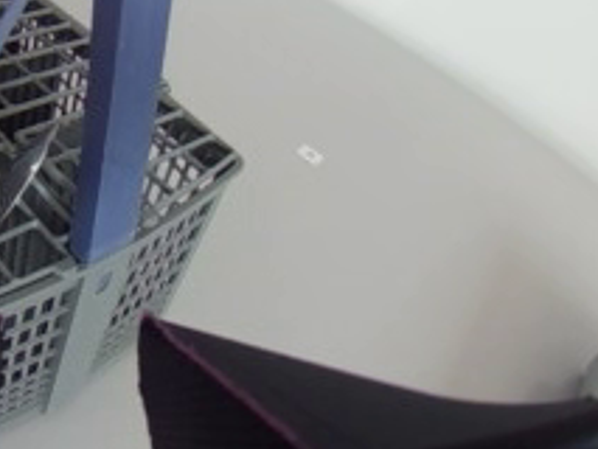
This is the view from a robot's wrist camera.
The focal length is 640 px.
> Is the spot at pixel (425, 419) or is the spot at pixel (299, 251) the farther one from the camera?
spot at pixel (299, 251)
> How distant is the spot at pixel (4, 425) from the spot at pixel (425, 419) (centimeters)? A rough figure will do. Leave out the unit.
24
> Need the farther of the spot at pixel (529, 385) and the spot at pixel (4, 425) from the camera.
spot at pixel (529, 385)
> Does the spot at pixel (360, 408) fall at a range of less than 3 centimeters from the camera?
no
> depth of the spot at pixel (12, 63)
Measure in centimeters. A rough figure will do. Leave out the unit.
23
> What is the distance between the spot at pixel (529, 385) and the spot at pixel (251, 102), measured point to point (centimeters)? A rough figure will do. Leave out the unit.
29
